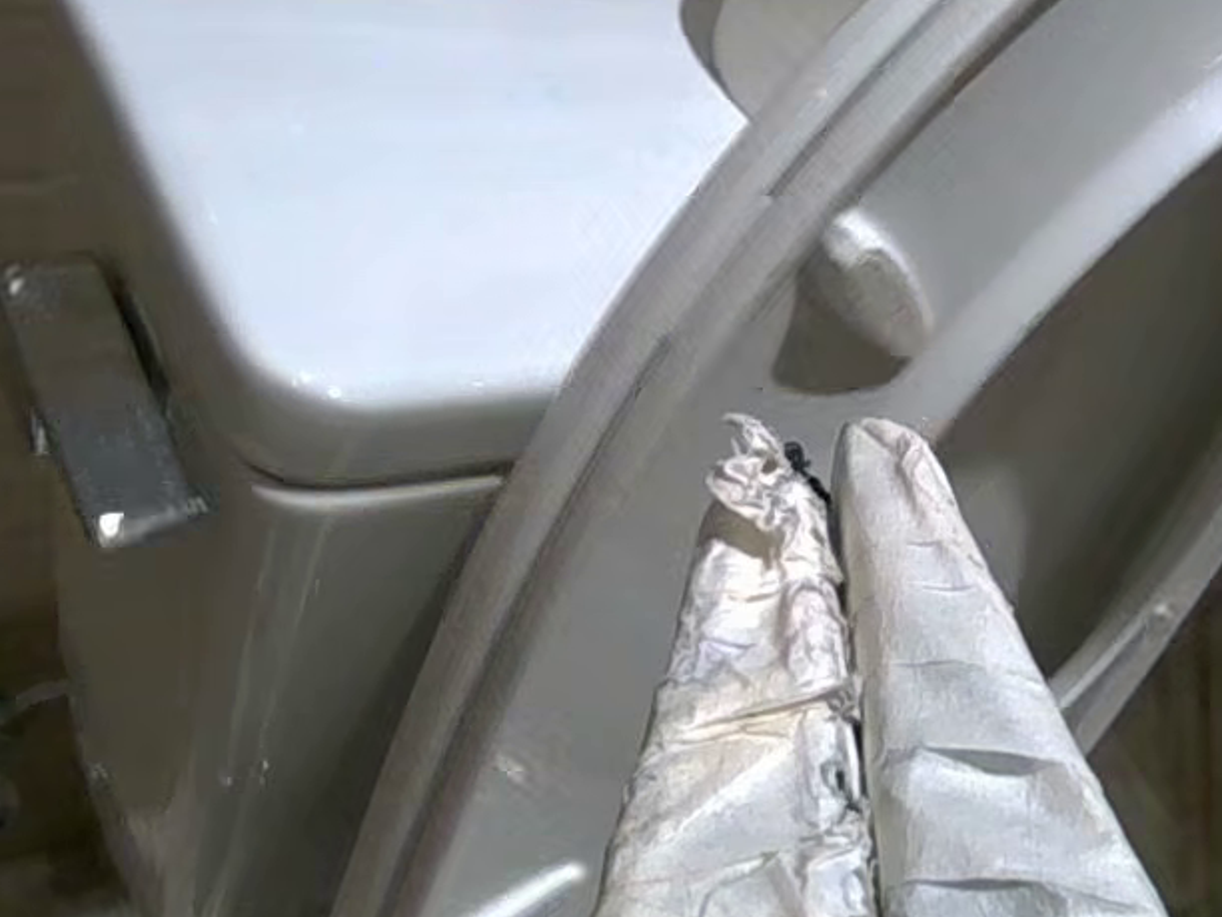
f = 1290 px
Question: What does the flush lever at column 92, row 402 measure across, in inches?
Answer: Approximately 1.1 inches.

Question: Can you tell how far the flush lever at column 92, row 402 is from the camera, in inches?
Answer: Estimated at 11.6 inches.

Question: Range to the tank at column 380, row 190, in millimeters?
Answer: Roughly 299 millimeters from the viewpoint.

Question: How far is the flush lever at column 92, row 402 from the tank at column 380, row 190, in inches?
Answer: Just about 3.2 inches.

